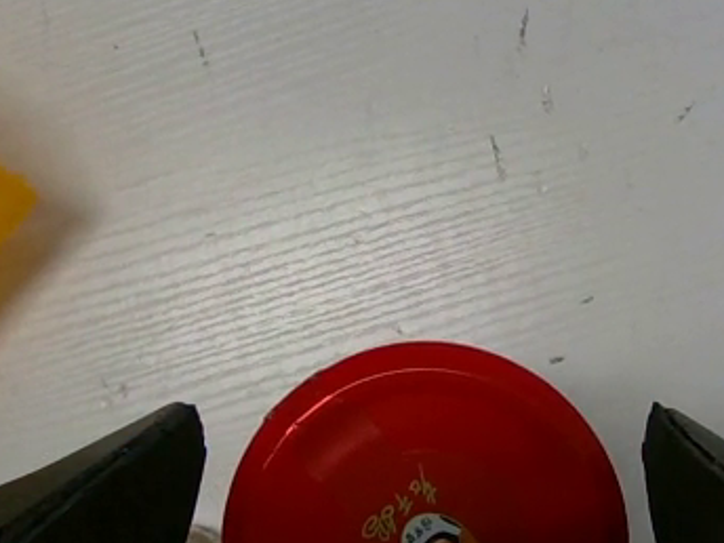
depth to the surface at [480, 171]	270 mm
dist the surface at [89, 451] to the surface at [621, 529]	82 mm
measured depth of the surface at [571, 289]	262 mm
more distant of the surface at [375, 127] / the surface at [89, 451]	the surface at [375, 127]
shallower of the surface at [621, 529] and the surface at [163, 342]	the surface at [621, 529]
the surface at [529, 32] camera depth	274 mm
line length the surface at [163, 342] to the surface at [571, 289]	133 mm
